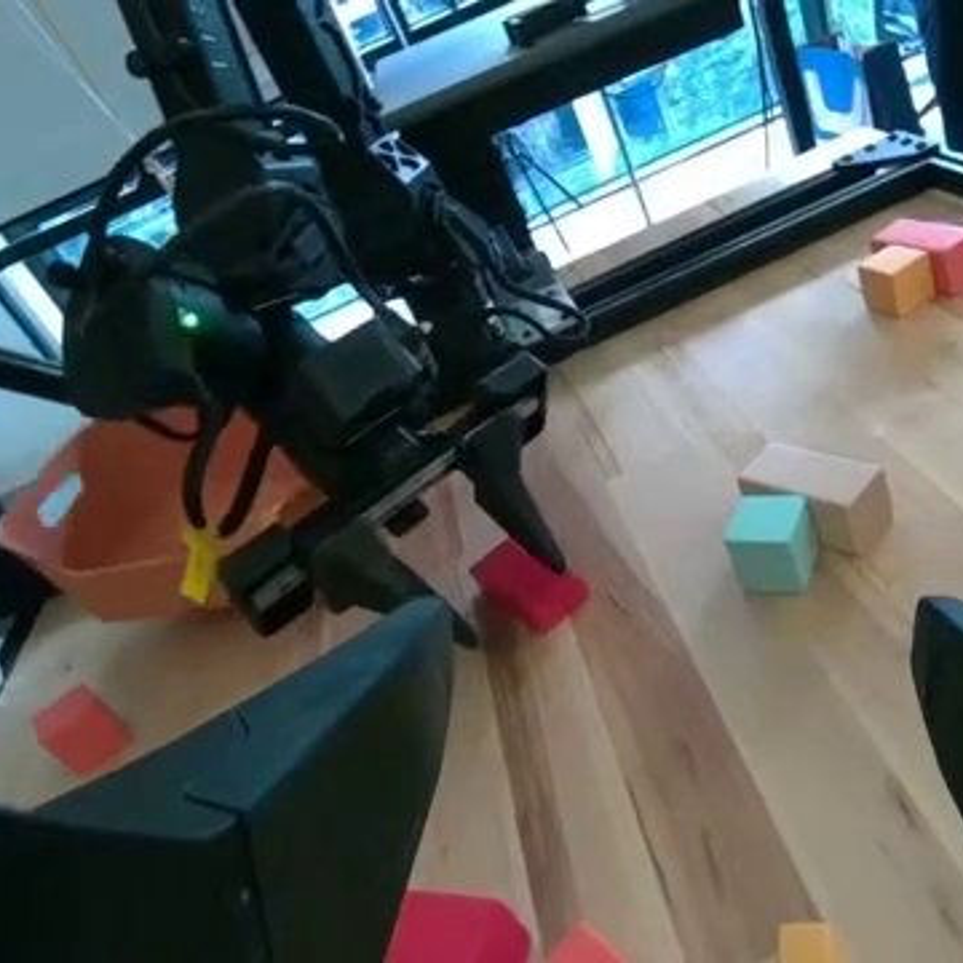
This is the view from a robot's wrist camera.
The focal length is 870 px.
1. Which direction, right or left, do you sweep the teal cube @ (769, 539) to get it farther from the gripper, as the camera sees it?
right
2. Which side should I shove the teal cube @ (769, 539) from, right or left, so it slides out of the frame across the closer side edge?
left
